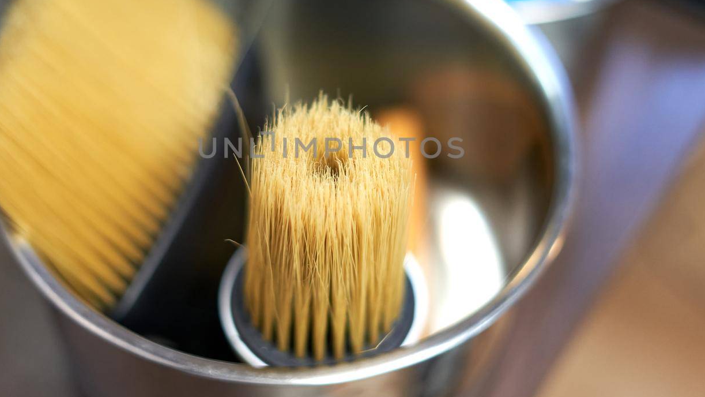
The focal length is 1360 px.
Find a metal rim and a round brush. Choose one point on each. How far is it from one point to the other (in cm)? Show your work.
Metal rim: pixel (479, 12), depth ≈ 34.5 cm
Round brush: pixel (324, 243), depth ≈ 26.9 cm
Difference across the image ≈ 6.6 cm
Depth difference = 34.5 - 26.9 = 7.6 cm
Distance = √(difference across the image² + depth difference²) = √(6.6² + 7.6²) = 10.1 cm
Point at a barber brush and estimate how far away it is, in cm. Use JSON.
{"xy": [97, 105], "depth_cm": 31.0}
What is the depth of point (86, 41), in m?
0.314
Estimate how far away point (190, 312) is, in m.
0.314
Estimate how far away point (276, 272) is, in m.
0.280
